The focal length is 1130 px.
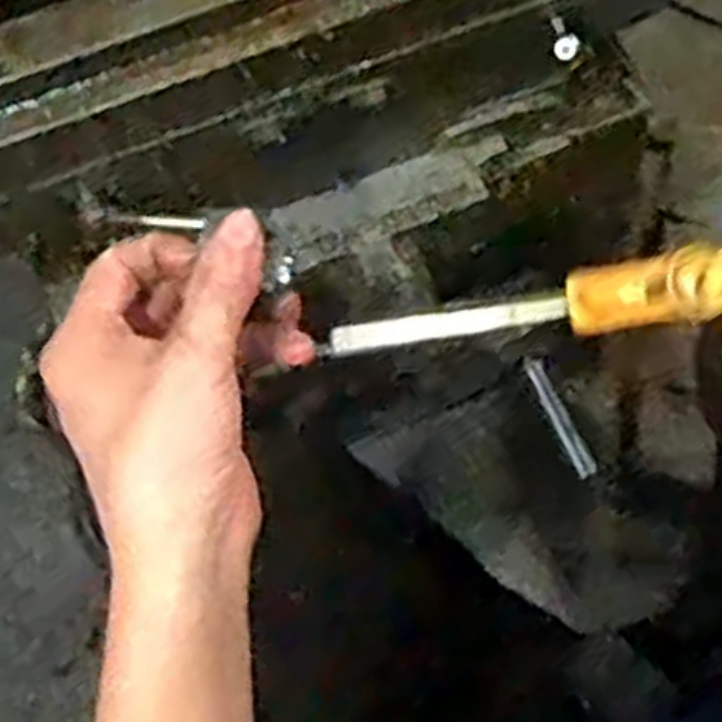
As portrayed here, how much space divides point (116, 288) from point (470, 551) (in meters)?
0.335

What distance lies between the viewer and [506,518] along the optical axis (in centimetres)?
67.2

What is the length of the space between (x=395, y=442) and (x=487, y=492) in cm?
6.2

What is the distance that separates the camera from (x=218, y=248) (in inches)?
15.07

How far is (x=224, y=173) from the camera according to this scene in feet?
2.119

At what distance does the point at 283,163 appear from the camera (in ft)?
2.163

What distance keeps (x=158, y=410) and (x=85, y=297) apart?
0.061 m

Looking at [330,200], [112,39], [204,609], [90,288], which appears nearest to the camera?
[204,609]

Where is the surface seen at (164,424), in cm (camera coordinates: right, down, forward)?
(-6.1, 1.8, 36.6)

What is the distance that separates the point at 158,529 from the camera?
1.185 feet

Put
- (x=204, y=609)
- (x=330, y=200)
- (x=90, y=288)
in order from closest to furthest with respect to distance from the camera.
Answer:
(x=204, y=609)
(x=90, y=288)
(x=330, y=200)

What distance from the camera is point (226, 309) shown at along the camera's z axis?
1.249 feet

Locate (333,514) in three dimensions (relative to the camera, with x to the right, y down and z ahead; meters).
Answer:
(-0.015, 0.085, 0.673)

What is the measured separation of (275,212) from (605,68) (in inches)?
9.71

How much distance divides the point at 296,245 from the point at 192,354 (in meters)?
0.300

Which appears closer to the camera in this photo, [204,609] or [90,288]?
[204,609]

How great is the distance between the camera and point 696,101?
4.422ft

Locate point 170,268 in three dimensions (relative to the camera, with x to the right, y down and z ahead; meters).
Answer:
(-0.067, -0.034, 0.409)

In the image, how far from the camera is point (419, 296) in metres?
0.678

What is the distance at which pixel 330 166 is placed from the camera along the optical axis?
2.182ft

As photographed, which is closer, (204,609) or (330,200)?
(204,609)

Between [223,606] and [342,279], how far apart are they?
32.4 cm
